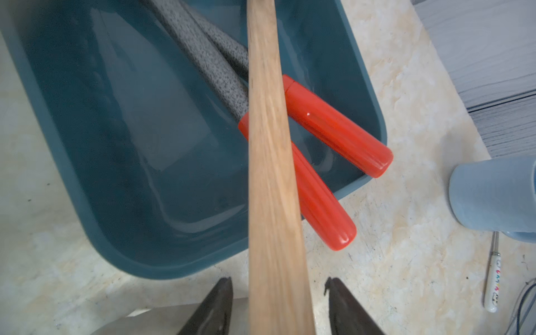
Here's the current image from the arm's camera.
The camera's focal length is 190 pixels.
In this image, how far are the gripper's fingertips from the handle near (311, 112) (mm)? approx 114 millimeters
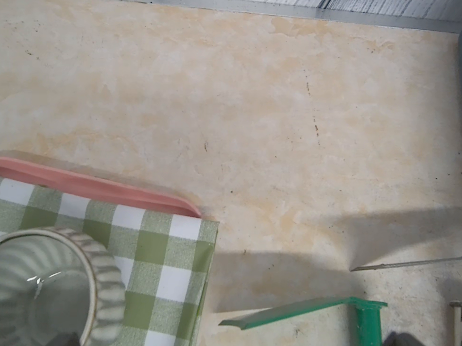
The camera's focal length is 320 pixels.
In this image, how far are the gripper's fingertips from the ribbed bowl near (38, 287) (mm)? approx 217 millimeters
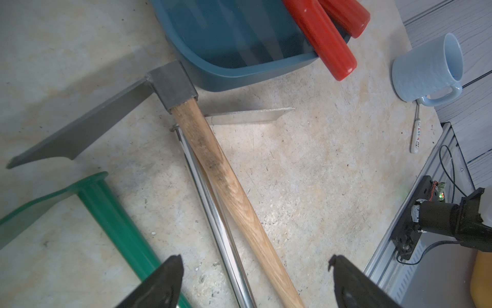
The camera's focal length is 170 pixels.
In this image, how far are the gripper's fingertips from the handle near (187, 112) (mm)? approx 121 millimeters
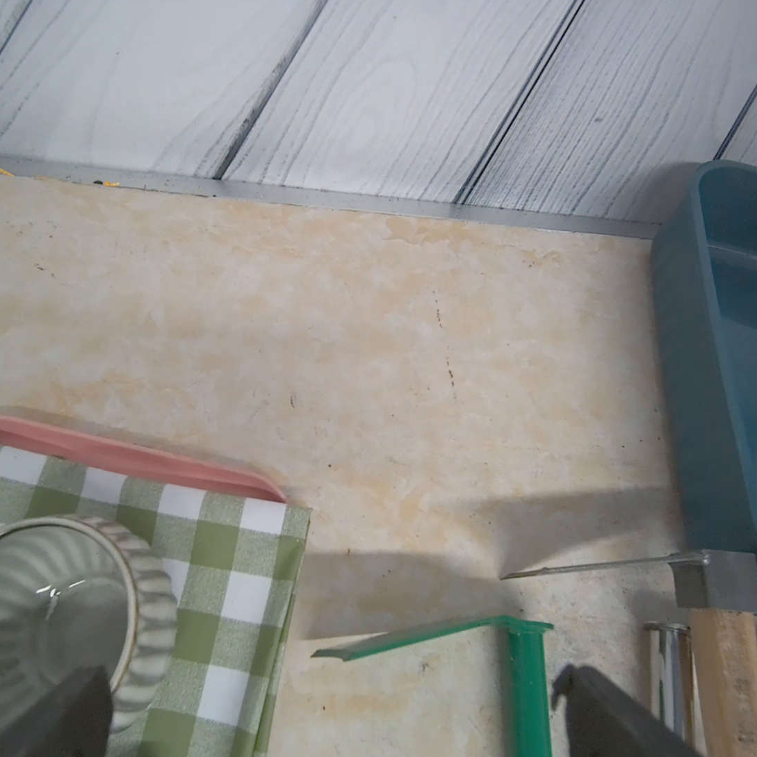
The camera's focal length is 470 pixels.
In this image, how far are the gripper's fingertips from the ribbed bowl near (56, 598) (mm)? approx 222 millimeters
